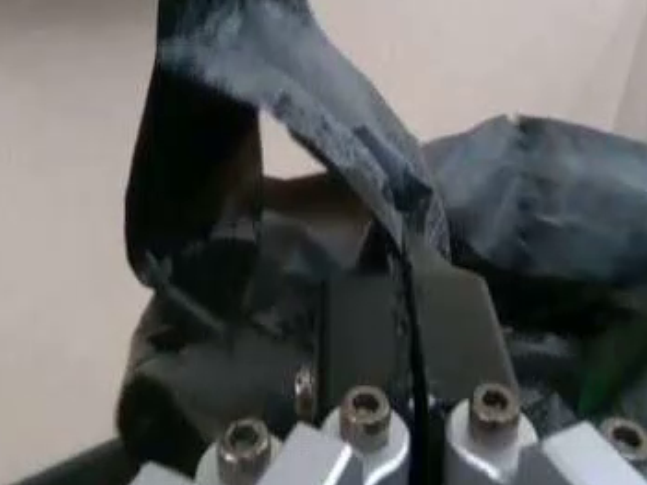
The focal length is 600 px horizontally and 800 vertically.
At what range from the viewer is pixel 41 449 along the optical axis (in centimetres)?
53.9

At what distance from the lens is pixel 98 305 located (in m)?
0.54

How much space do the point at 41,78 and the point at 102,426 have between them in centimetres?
24.7

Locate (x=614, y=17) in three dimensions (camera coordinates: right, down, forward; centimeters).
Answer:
(43.3, -24.9, 87.8)

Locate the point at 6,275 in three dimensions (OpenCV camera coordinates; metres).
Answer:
(-0.254, 0.020, 0.487)

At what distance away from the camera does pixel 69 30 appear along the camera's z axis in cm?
46.8

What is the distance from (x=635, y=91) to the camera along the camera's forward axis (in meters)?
0.96

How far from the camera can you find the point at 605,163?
27.1 centimetres

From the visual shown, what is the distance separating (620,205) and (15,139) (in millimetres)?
422

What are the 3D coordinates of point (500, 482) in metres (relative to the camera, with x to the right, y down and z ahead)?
(0.025, 0.026, 0.084)

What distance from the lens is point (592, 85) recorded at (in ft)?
2.93

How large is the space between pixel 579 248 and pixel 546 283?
2.2cm

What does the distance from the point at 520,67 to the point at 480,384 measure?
758 mm

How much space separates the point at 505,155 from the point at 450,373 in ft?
0.63

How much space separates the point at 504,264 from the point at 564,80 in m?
0.67

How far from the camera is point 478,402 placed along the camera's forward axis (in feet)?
0.29

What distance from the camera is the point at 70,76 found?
1.568 ft

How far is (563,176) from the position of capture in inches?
10.55
